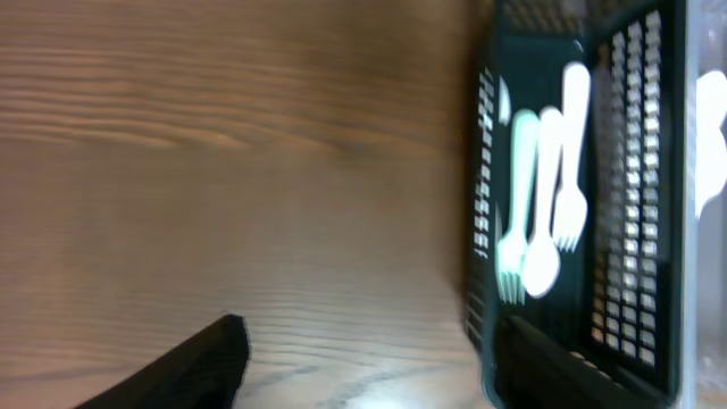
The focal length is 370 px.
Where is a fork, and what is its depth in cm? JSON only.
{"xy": [571, 205], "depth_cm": 30.2}
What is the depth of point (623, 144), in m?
0.274
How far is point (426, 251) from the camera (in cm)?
31.2
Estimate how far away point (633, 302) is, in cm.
25.9
